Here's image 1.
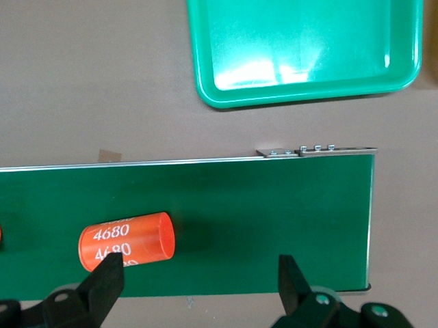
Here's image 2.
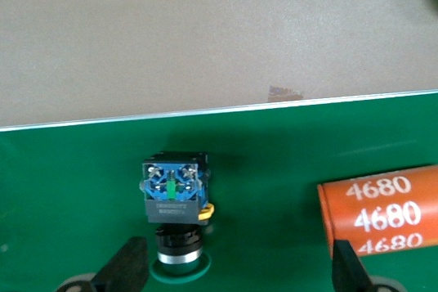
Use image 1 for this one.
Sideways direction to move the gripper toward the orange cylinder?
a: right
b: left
b
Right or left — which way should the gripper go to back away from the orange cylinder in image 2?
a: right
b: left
b
